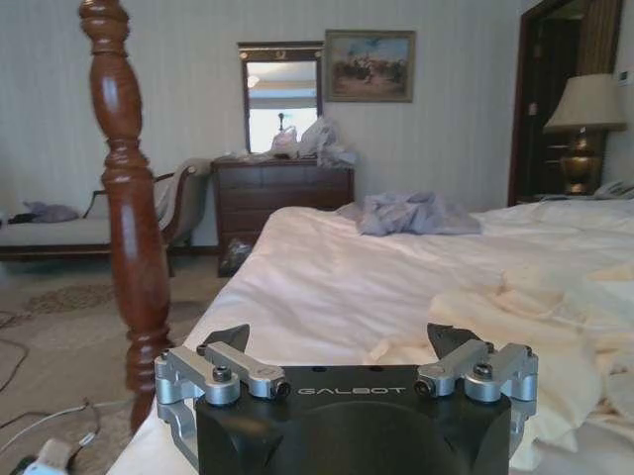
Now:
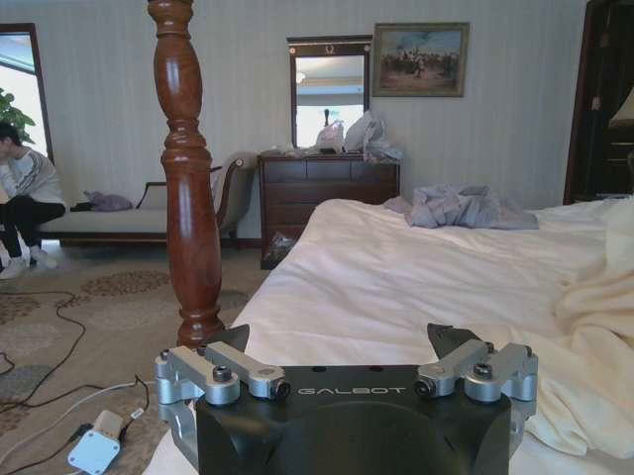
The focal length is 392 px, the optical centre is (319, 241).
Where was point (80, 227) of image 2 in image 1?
[20, 240]
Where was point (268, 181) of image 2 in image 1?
[223, 187]
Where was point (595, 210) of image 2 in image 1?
[533, 212]
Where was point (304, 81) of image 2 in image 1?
[257, 85]
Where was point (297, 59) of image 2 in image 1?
[249, 64]
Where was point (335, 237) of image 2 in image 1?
[287, 249]
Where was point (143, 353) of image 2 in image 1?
[92, 374]
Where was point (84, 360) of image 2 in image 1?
[27, 385]
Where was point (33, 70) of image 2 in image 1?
out of view
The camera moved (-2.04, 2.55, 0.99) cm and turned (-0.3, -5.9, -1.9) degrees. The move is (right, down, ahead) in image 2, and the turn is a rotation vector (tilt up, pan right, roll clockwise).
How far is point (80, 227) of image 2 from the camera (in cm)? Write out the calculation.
Same point in image 1: (20, 240)
Lens distortion: small
Without the rotation = (20, 240) rotated by (0.3, 5.9, 1.9) degrees = (80, 229)
Disparity in y = 229 - 227 = 2 px, too small to triangulate
Depth ≈ 316.6 cm
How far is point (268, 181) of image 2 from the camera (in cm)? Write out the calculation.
Same point in image 1: (223, 187)
Lens distortion: small
Without the rotation = (223, 187) rotated by (0.3, 5.9, 1.9) degrees = (267, 184)
Disparity in y = 184 - 181 = 3 px, too small to triangulate
Depth ≈ 325.4 cm
